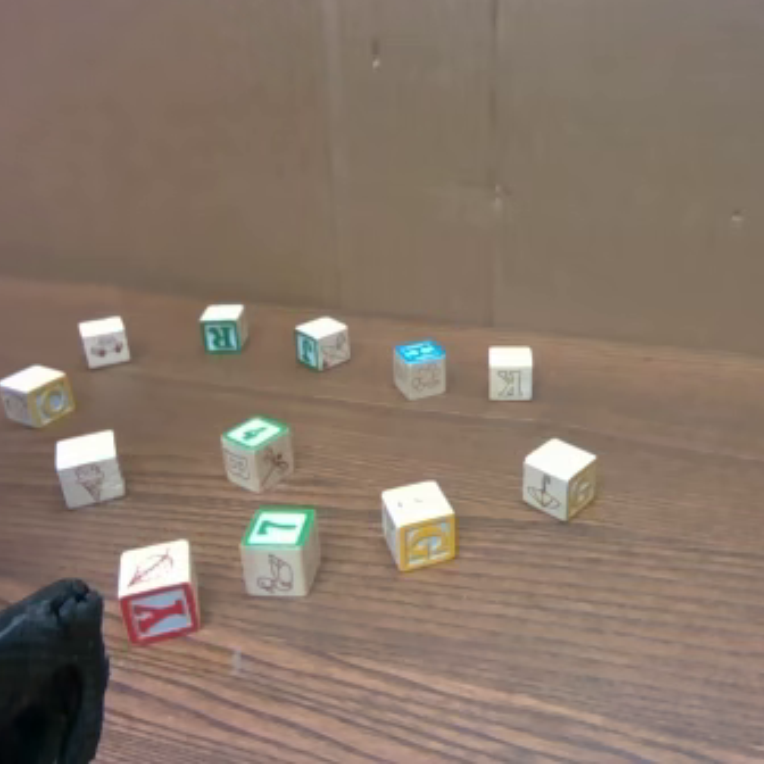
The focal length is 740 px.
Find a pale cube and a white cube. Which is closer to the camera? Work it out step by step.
Pale cube: pixel (280, 537), depth ≈ 34.6 cm
White cube: pixel (558, 483), depth ≈ 39.6 cm
Compare the depths: 34.6 < 39.6
Closer: pale cube
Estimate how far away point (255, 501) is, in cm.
42.2
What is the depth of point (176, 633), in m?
0.329
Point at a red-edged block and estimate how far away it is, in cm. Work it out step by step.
Pixel: (160, 615)
Opposite edges: (149, 546), (167, 637)
Size in the image = √((167 - 149)² + (637 - 546)²) = 93 px
True size ≈ 4.1 cm
Distance from the camera = focal length · true size / size in the image = 740 · 4.1 / 93 = 32.6 cm
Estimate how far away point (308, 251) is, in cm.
67.7
